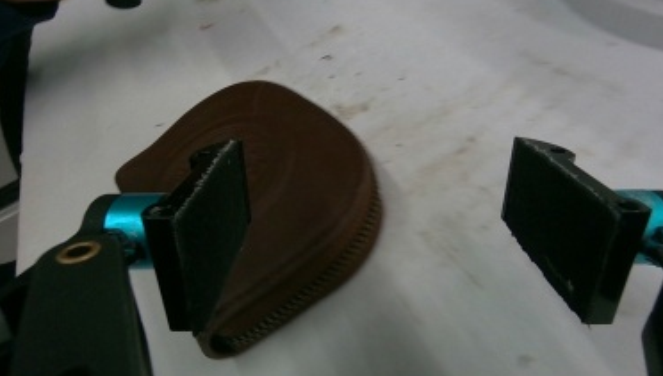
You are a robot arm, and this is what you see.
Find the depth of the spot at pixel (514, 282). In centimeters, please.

~12.2 centimeters

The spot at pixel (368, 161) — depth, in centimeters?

~16.0 centimeters

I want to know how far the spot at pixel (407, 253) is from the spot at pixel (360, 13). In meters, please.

~0.168 meters

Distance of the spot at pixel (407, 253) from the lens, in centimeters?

~13.9 centimeters

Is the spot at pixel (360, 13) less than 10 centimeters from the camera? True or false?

False

